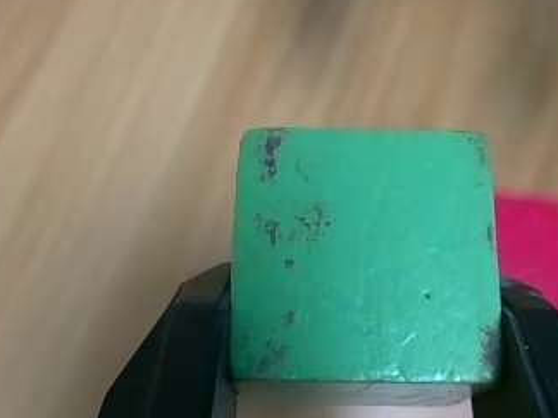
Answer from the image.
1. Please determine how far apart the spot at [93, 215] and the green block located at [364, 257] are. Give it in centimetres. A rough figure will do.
approx 15 cm
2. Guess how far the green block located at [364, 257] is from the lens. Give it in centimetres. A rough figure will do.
About 10 cm from the camera.
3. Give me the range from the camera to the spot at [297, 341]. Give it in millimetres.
I'd say 97 mm.
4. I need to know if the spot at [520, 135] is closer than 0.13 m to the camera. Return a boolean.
False
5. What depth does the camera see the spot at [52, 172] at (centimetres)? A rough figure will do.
That's 23 cm.
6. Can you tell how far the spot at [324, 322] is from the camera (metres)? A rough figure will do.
I'd say 0.10 m.
